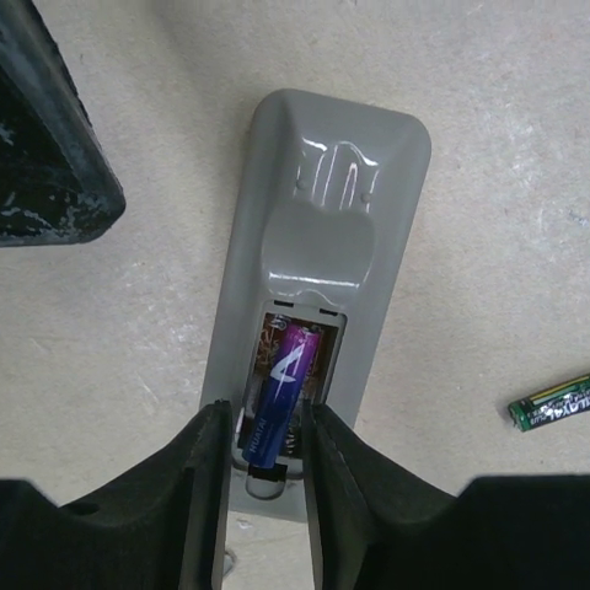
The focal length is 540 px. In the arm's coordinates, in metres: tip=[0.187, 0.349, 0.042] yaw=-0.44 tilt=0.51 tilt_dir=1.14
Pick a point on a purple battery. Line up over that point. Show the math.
Purple battery: at (280, 392)
Going straight down, the gripper lands at: (267, 394)
Gap right in the picture ≈ 0.004 m
Gap up in the picture ≈ -0.001 m
Picture right, in the arm's axes = (cos(yaw), sin(yaw)) = (cos(-0.44), sin(-0.44)) = (0.905, -0.426)
Picture up, in the arm's axes = (-sin(yaw), cos(yaw)) = (0.426, 0.905)
Move = gap right × picture right + gap up × picture up = 0.004 × (0.905, -0.426) + (-0.001) × (0.426, 0.905) = (0.003, -0.003) m
New position = tip + move = (0.187, 0.349) + (0.003, -0.003) = (0.190, 0.346) m
Length of the move = √(0.003² + (-0.003)²) = 0.004 m
Lined up before moving (within 0.02 m)? 0.004 < 0.02, so yes
